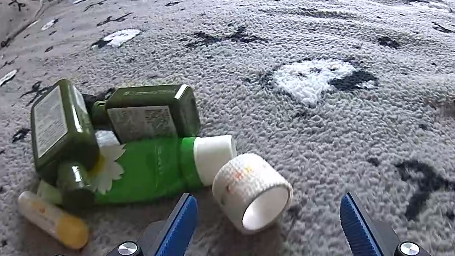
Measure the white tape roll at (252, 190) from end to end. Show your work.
Actual size ≈ 3.1 cm
Endpoints: (227, 217), (274, 169)
Size in pixels = √((274 − 227)² + (217 − 169)²) = 67 px
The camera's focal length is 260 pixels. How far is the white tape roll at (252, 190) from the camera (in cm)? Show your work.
Distance from the camera = focal length × actual size / size in pixels = 260 × 3.1 / 67 = 12.0 cm
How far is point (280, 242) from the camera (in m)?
0.123
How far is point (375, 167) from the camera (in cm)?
15.3
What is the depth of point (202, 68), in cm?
24.4
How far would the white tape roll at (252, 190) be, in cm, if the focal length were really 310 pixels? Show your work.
Distance from the camera = focal length × actual size / size in pixels = 310 × 3.1 / 67 = 14.3 cm
